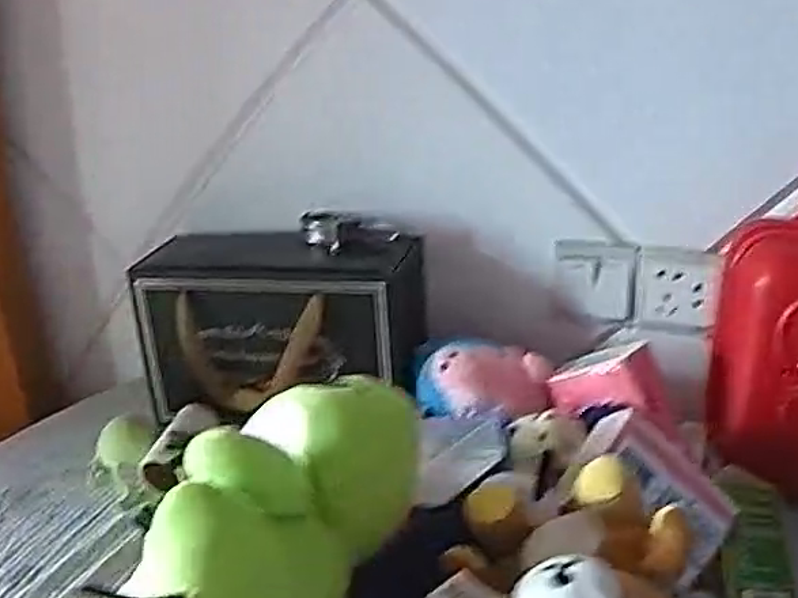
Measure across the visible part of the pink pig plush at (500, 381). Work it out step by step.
True size ~ 10.5 cm
Opposite edges: (419, 374), (547, 386)
Size in the image = sqrt((547 - 419)**2 + (386 - 374)**2) = 129 px
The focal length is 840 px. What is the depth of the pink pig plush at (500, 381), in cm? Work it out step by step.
Depth = focal length * true size / size in the image = 840 * 10.5 / 129 = 68.4 cm
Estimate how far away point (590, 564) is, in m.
0.375
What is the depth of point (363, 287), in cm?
71.3
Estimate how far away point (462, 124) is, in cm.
74.2
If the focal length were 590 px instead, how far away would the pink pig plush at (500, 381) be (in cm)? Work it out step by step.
Depth = focal length * true size / size in the image = 590 * 10.5 / 129 = 48.0 cm
